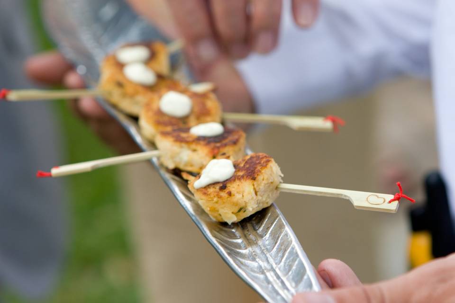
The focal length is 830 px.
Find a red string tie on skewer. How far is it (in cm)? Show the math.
Location: (401, 195)
Edge pixels: (395, 193), (415, 201)
Size in the image = √((415 - 395)² + (201 - 193)²) = 22 px
Actual size ≈ 1.1 cm
Distance from the camera = focal length × actual size / size in the image = 830 × 1.1 / 22 = 41.5 cm
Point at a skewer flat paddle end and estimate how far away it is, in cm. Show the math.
Location: (375, 202)
Edge pixels: (350, 199), (399, 205)
Size in the image = √((399 - 350)² + (205 - 199)²) = 49 px
Actual size ≈ 2.6 cm
Distance from the camera = focal length × actual size / size in the image = 830 × 2.6 / 49 = 44.0 cm
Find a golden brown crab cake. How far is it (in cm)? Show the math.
Location: (241, 190)
Edge pixels: (204, 209), (279, 169)
Size in the image = √((279 - 204)² + (209 - 169)²) = 85 px
Actual size ≈ 4.8 cm
Distance from the camera = focal length × actual size / size in the image = 830 × 4.8 / 85 = 46.9 cm
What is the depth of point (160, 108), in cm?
57.5
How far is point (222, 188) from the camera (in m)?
0.476
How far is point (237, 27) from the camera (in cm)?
63.4
